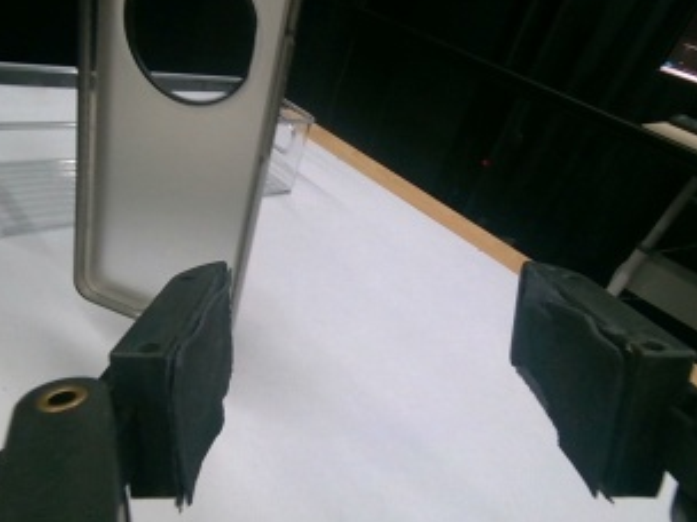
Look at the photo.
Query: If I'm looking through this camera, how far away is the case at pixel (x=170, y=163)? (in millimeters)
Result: In this image, the depth of the case at pixel (x=170, y=163) is roughly 197 mm.
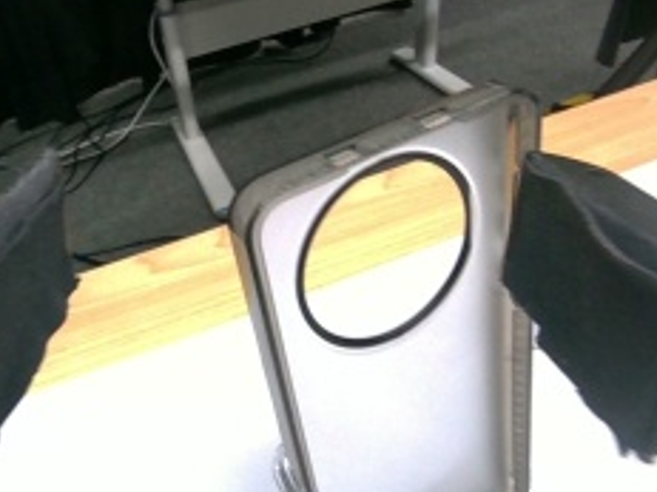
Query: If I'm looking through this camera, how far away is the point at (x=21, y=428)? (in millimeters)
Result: In this image, the depth of the point at (x=21, y=428) is roughly 268 mm.
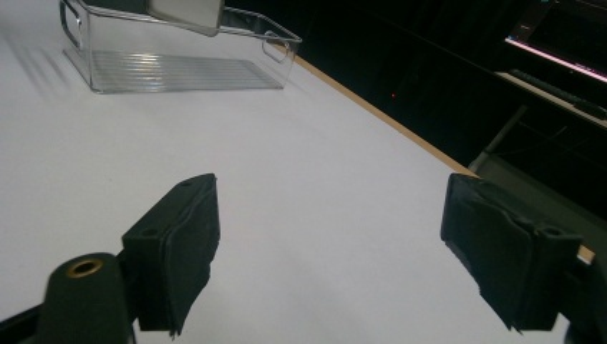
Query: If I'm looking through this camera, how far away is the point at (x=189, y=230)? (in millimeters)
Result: In this image, the depth of the point at (x=189, y=230) is roughly 72 mm.
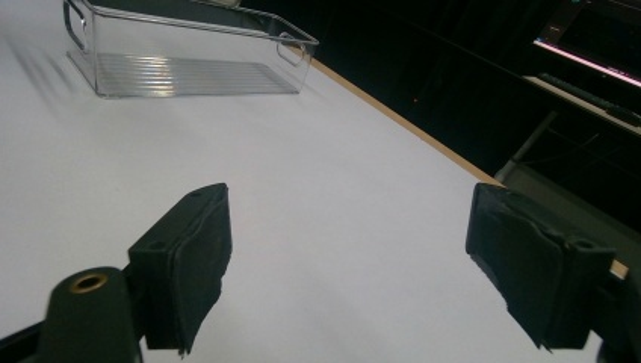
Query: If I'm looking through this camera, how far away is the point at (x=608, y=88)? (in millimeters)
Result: In this image, the depth of the point at (x=608, y=88) is roughly 1333 mm.
